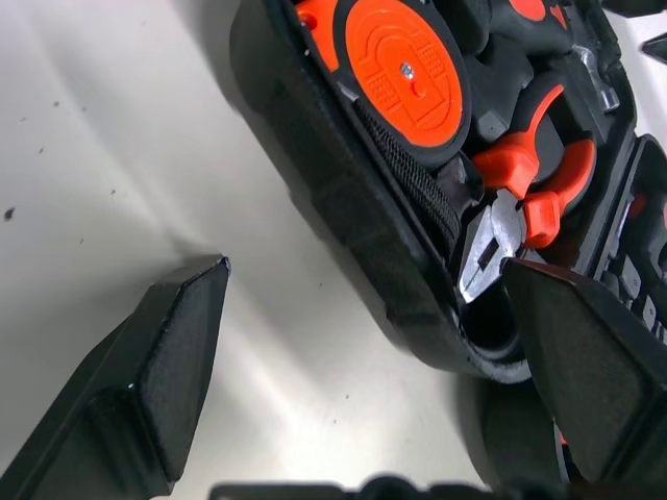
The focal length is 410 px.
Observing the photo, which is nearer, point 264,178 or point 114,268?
point 114,268

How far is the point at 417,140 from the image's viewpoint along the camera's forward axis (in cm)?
11.1

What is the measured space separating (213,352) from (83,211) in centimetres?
4.1

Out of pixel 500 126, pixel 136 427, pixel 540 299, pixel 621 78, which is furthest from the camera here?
pixel 621 78

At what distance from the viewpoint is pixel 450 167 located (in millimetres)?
122

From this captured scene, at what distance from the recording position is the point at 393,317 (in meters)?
0.120

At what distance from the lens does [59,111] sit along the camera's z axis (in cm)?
8.7

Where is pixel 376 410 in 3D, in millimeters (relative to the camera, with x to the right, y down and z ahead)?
(13, 47, 121)

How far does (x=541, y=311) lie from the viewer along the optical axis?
8.7cm

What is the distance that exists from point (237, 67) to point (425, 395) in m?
0.113

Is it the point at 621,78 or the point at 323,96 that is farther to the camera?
the point at 621,78

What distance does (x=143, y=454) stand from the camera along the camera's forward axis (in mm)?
65

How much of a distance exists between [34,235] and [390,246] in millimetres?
78

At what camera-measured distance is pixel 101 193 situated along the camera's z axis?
0.090m

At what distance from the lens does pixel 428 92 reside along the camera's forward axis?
0.118 m

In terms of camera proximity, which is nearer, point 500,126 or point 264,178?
point 264,178

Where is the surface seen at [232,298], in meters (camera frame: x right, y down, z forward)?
(-0.025, 0.012, 0.103)

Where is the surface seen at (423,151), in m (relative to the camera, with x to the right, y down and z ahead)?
(0.025, -0.027, 0.112)

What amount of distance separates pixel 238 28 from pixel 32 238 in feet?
0.222

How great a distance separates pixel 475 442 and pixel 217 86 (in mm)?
141

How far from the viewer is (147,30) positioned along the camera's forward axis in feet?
0.325

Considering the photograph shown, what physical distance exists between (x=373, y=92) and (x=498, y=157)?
58 millimetres

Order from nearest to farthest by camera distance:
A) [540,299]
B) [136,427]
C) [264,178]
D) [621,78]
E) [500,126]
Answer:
1. [136,427]
2. [540,299]
3. [264,178]
4. [500,126]
5. [621,78]
